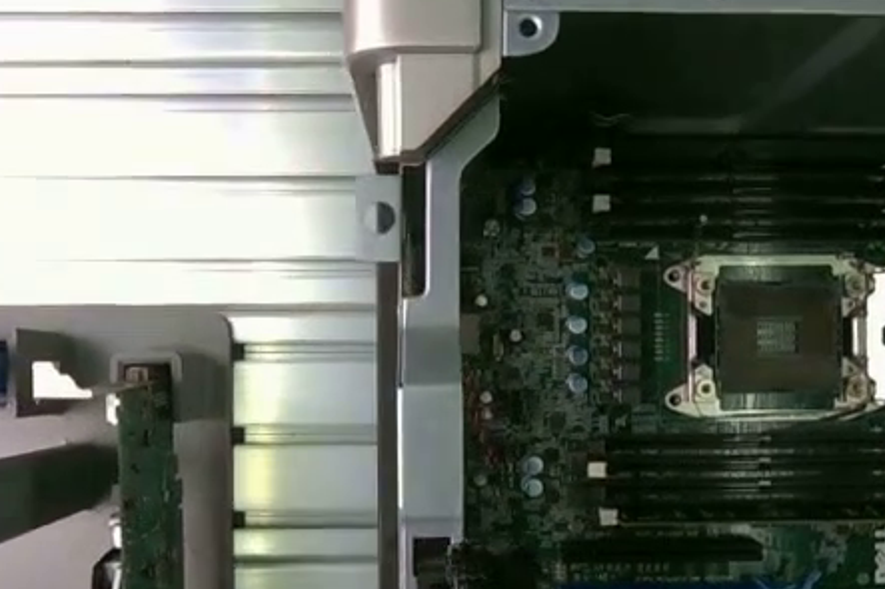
If I push the CPU socket from its left side, will it move away from the centre or toward the centre of the photo? Answer: away from the centre
For a narrow frame that holds only half the photo, left or right, which half should go in so the CPU socket is excluded? Answer: left
